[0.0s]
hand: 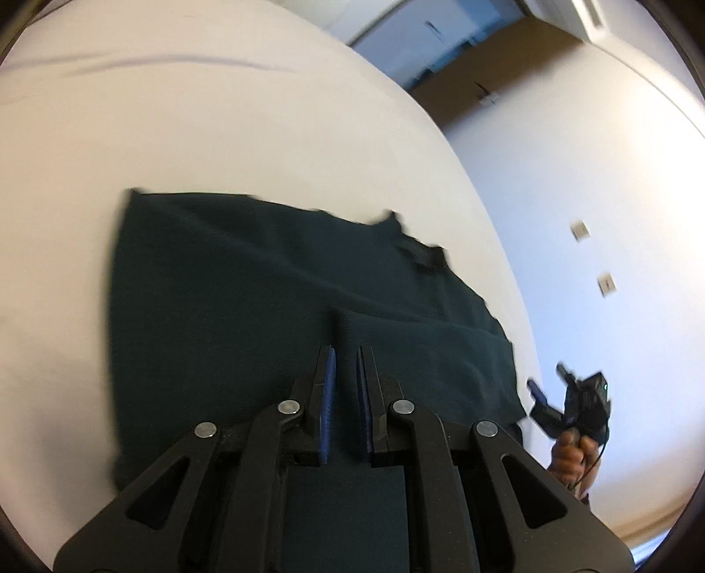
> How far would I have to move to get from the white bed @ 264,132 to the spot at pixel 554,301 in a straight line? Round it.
153 cm.
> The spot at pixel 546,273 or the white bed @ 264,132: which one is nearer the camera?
The white bed @ 264,132.
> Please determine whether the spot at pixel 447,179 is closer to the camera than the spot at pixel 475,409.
Nope.
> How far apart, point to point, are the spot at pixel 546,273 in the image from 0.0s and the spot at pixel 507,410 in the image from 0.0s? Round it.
129 cm.
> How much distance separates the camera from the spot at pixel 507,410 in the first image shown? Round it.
29 cm.
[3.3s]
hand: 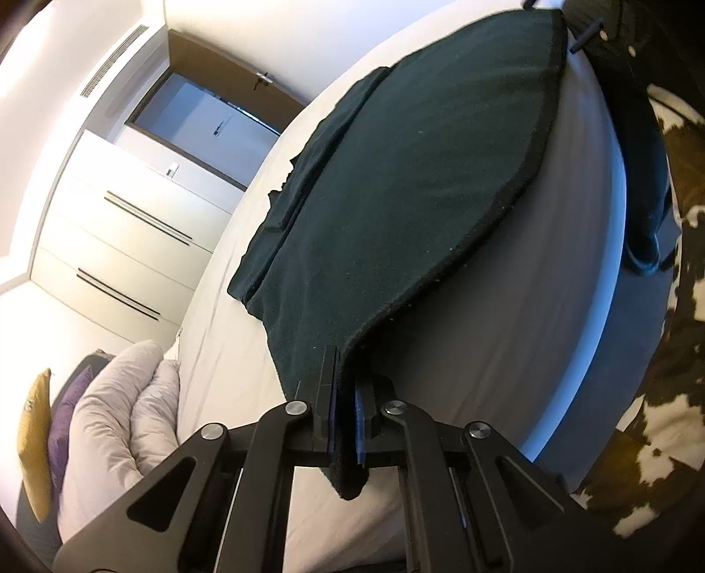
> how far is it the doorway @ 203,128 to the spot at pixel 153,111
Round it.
74 cm.
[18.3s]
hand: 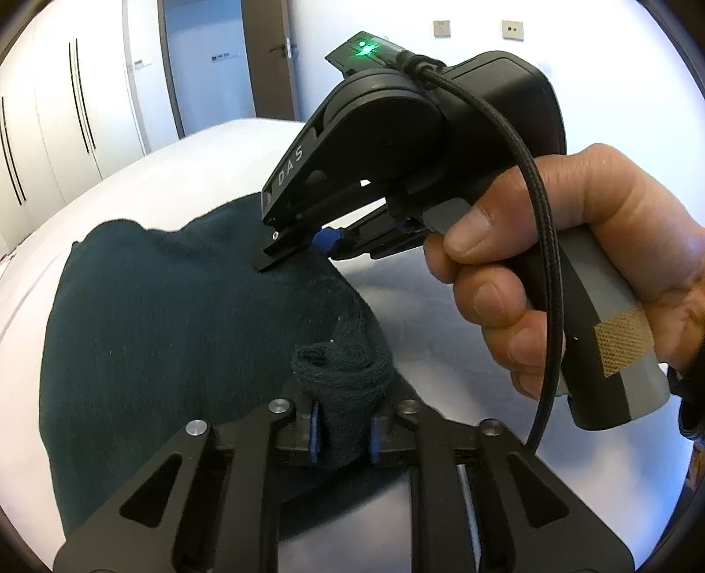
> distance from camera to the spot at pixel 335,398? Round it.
8 cm.
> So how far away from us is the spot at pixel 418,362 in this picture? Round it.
17 cm.
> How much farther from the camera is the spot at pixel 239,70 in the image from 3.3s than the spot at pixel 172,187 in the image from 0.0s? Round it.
161 cm.
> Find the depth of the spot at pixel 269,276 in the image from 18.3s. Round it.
17 cm.
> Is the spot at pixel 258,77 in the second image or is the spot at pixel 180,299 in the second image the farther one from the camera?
The spot at pixel 180,299 in the second image.
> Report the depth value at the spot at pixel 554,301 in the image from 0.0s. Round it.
114 cm.
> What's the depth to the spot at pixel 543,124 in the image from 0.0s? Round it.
127 cm.
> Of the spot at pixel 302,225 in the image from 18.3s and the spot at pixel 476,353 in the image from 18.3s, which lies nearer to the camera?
The spot at pixel 302,225 in the image from 18.3s.
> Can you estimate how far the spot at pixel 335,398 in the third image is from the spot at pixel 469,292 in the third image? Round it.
6 cm.
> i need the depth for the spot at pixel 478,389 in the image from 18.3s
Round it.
15 cm.
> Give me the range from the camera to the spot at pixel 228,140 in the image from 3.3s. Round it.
285 cm.
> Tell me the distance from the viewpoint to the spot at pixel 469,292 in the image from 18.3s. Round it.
9 cm.
